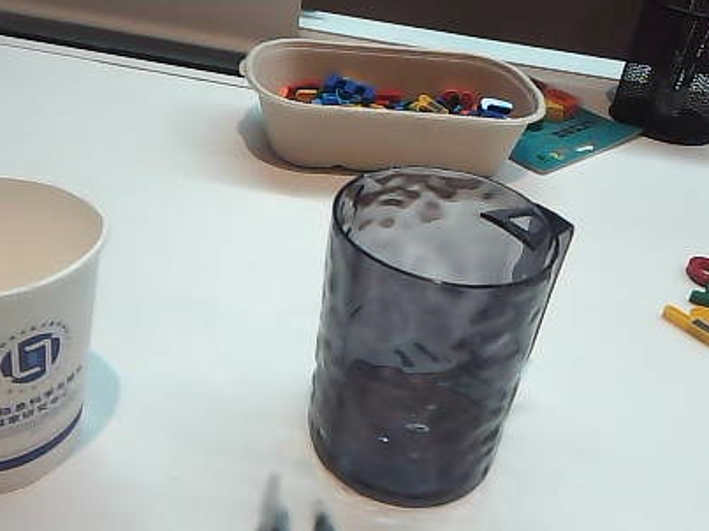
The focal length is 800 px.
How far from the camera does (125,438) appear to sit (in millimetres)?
296

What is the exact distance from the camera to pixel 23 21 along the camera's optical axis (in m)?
0.632

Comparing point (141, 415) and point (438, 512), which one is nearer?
point (438, 512)

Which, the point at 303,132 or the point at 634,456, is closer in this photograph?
the point at 634,456

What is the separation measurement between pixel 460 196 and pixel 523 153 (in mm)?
255

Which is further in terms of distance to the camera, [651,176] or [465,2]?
[465,2]

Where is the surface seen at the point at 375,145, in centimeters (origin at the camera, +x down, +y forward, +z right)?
(-7.1, 47.0, 1.2)

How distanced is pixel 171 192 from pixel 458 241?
0.199m

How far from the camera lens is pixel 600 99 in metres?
0.650

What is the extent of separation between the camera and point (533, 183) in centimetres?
50.7

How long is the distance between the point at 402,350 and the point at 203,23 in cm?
48.7

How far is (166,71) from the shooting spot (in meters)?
0.582

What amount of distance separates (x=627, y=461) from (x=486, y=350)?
0.348ft

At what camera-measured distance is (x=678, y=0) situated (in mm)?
585

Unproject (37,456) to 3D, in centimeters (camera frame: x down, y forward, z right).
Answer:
(6.2, 27.1, -10.4)

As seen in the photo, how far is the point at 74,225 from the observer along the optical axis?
269 mm

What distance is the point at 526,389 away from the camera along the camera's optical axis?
34.4 cm
